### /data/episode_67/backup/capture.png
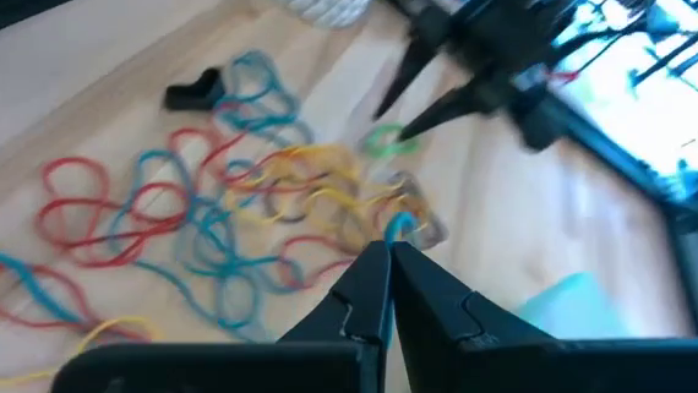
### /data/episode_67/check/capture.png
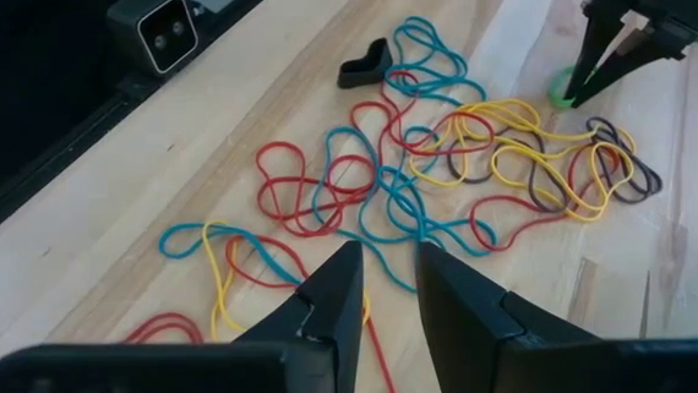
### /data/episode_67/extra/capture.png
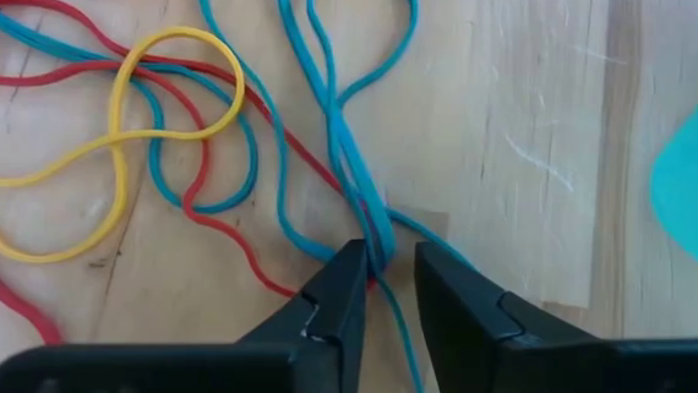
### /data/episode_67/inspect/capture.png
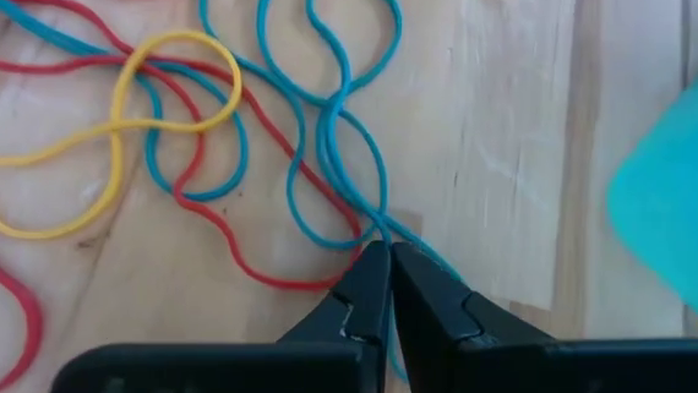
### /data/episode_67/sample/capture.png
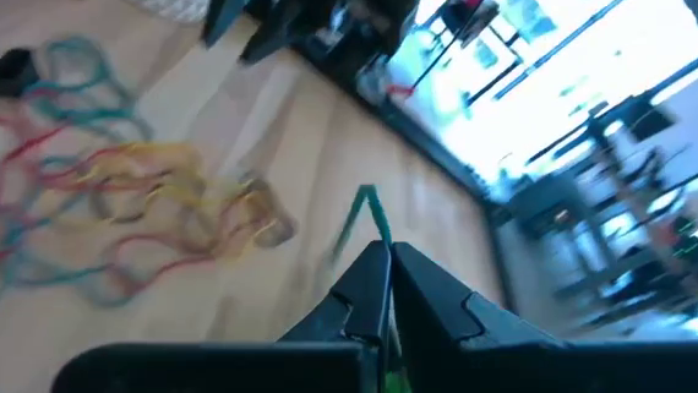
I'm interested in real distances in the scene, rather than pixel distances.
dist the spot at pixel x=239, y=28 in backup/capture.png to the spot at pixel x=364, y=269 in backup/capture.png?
36.3 centimeters

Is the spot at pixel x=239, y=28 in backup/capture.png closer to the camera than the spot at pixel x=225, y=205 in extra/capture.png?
no

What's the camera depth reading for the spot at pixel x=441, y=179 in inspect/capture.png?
12.5 centimeters

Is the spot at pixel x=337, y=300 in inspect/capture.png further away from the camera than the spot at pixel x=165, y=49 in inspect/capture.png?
no

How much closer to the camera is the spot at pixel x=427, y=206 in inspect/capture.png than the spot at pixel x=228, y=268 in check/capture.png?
10.9 centimeters

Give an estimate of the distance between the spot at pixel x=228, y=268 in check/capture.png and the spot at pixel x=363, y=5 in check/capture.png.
26.7 centimeters

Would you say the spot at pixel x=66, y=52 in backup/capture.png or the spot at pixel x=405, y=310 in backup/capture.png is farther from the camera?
the spot at pixel x=66, y=52 in backup/capture.png

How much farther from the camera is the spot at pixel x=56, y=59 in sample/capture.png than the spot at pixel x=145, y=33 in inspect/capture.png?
18.3 centimeters

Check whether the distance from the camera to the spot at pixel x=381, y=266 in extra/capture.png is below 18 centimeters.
yes

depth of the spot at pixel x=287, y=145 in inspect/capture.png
12.3 centimeters

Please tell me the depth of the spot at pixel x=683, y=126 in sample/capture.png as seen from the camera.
310.9 centimeters

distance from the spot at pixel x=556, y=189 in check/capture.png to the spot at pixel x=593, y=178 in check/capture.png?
3.4 centimeters

